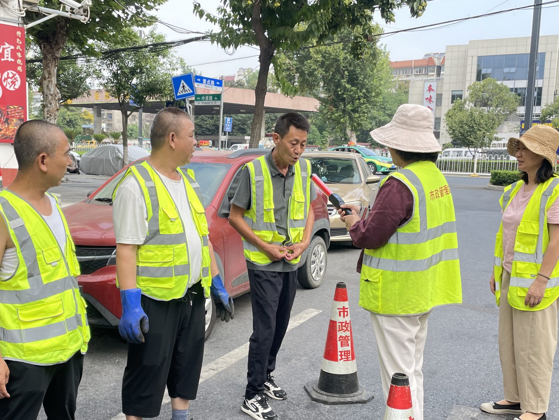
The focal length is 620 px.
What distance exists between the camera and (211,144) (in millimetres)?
62065

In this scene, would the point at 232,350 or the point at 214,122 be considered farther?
the point at 214,122

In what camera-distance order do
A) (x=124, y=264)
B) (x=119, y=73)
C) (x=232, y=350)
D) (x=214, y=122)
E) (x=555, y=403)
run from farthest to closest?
(x=214, y=122)
(x=119, y=73)
(x=232, y=350)
(x=555, y=403)
(x=124, y=264)

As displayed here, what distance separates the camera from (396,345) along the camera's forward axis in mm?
3209

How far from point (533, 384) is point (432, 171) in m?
1.60

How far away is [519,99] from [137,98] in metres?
51.3

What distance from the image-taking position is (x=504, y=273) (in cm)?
404

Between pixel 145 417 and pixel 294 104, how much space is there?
40430 millimetres

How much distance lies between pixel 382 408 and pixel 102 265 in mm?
2382

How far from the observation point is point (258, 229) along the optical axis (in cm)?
390

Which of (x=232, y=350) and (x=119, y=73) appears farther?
(x=119, y=73)

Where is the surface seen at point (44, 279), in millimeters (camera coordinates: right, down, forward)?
(-947, 280, 2441)

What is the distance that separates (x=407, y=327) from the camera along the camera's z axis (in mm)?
3185

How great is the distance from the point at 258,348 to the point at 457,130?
1838 inches

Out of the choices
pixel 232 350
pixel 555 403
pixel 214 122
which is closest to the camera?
pixel 555 403

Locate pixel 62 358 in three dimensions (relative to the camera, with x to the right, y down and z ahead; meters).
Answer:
(-0.89, 0.61, 2.47)

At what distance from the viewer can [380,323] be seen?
3.25 metres

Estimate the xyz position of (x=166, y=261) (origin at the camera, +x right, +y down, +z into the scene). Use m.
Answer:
(-0.57, 0.26, 3.11)

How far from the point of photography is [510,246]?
13.0ft

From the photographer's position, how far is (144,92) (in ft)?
93.3

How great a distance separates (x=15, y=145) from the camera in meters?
2.49

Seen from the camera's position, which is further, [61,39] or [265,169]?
[61,39]

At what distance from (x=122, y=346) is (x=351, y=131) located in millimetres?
40347
